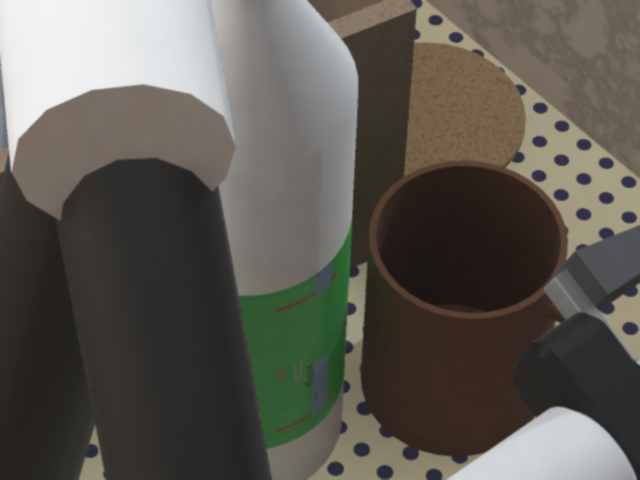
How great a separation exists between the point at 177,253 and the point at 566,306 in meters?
0.167

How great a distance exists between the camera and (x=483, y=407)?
102.2 cm

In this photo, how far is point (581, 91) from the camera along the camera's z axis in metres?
1.432

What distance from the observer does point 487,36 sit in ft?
4.872

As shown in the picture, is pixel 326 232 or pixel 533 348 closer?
pixel 533 348

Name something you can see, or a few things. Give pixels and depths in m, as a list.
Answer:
- mug [456, 265]: 1.074 m

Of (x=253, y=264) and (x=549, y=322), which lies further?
(x=549, y=322)

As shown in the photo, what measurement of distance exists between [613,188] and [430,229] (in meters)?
0.140

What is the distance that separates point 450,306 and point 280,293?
19.7 cm

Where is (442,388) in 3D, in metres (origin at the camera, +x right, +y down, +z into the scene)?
(0.054, 0.065, 1.010)

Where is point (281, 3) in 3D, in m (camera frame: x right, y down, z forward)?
(-0.014, -0.085, 0.833)

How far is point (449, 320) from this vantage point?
0.969 m

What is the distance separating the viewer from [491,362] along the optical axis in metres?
0.994

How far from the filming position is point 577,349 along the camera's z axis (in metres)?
0.719

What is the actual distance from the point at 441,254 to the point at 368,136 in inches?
2.69

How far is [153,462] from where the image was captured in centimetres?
63.3

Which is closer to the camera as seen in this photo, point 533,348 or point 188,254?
point 188,254

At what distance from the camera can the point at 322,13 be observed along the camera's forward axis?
1064 millimetres
